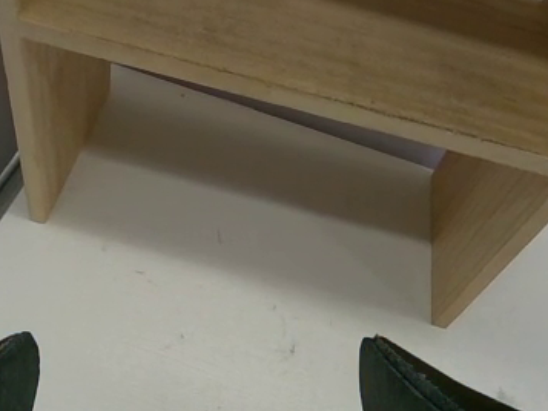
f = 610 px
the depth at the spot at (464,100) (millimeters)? 431 mm
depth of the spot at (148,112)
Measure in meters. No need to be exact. 0.67 m
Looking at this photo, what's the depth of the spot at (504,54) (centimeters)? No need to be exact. 48 cm
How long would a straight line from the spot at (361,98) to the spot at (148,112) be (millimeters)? 325 mm
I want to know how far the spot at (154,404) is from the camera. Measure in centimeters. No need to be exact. 46 cm
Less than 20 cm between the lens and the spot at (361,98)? no
